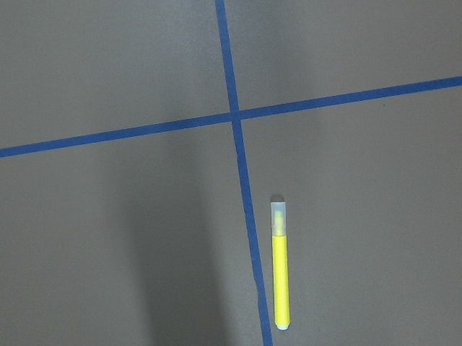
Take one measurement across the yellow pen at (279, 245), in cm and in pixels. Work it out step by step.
Actual span ~ 14.0 cm
Opposite edges: (278, 200), (282, 330)
Span in pixels = sqrt((282 - 278)**2 + (330 - 200)**2) = 130 px
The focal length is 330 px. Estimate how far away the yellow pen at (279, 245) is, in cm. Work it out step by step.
Depth = focal length * actual span / span in pixels = 330 * 14.0 / 130 = 35.5 cm
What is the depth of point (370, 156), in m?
0.359
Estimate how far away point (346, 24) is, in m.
0.361
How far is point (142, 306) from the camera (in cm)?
37.5
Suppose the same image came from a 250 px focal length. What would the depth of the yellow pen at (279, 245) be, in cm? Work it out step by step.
Depth = focal length * actual span / span in pixels = 250 * 14.0 / 130 = 26.9 cm
